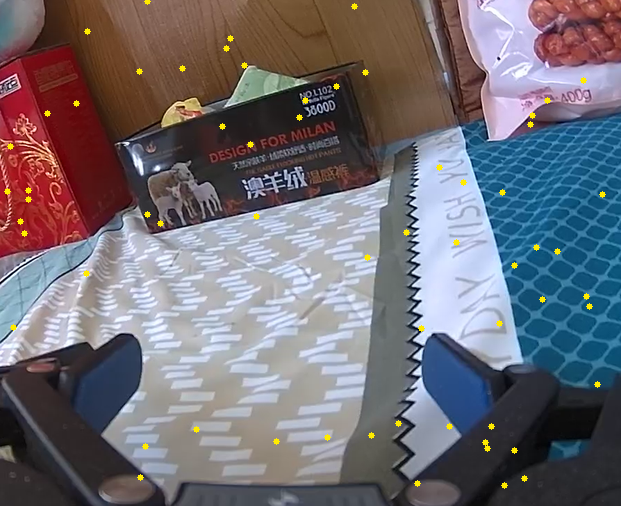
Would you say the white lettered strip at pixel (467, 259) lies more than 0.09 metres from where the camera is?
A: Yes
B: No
A

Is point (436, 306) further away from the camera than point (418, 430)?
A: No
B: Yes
B

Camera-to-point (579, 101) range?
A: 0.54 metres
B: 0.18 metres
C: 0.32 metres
C

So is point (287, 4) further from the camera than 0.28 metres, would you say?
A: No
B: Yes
B

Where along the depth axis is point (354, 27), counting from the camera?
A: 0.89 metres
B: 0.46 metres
B

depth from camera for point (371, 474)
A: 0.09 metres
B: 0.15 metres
B

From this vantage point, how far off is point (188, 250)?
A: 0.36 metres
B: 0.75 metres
A

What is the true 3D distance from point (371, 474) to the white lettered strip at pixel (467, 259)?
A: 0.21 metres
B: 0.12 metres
B

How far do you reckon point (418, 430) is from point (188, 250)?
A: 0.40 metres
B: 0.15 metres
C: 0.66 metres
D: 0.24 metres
D

